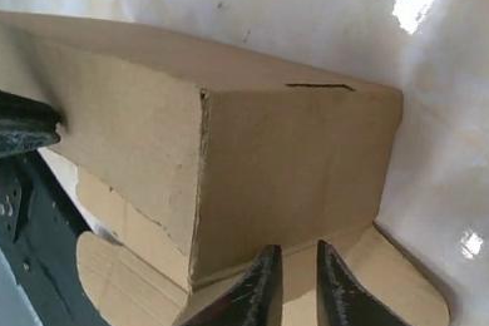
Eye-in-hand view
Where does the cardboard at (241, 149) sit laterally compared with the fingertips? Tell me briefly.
1.4 centimeters to the left or so.
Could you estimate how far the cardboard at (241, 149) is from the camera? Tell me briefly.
Around 12.5 centimeters.
